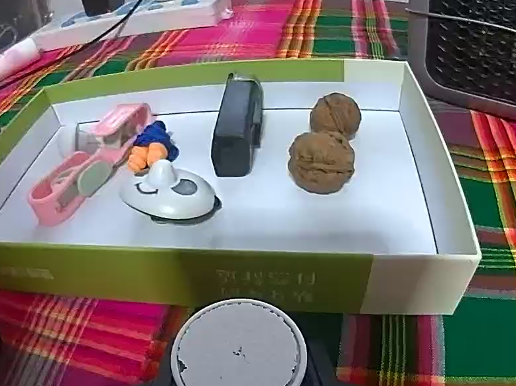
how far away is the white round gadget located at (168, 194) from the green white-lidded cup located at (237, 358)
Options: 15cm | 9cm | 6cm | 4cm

9cm

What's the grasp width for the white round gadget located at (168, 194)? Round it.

4cm.

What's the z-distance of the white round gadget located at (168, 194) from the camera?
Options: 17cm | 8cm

17cm

